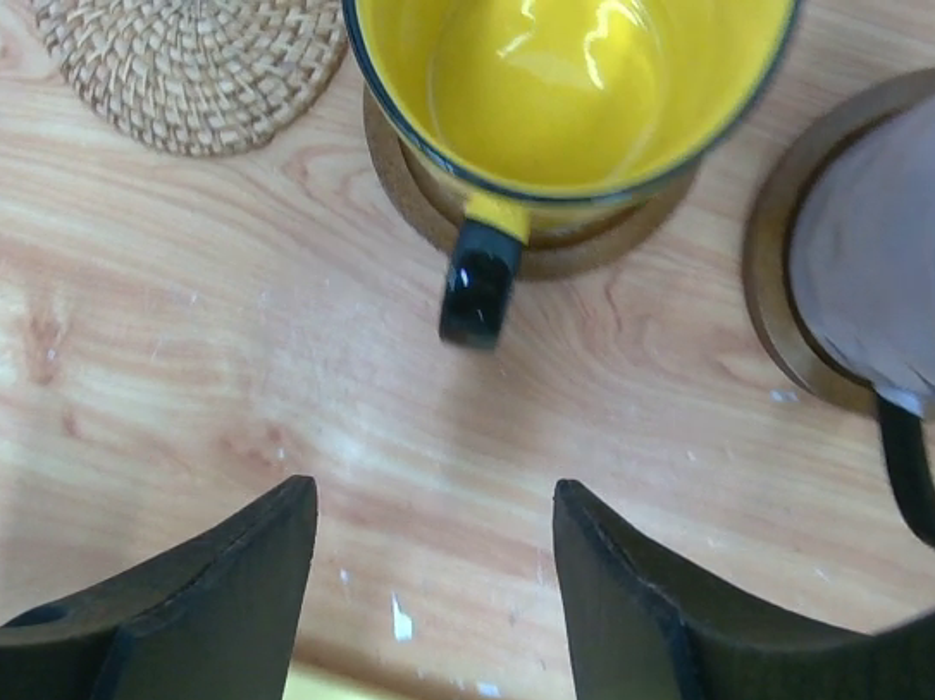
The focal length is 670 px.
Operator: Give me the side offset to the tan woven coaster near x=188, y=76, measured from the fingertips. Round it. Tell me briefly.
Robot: Should be 8 centimeters to the left.
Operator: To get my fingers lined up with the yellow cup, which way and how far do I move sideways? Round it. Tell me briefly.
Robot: 4 centimeters to the right, more or less.
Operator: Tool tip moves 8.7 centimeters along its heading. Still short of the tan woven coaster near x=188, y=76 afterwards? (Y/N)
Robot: Y.
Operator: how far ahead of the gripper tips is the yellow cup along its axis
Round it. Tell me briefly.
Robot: Still 13 centimeters.
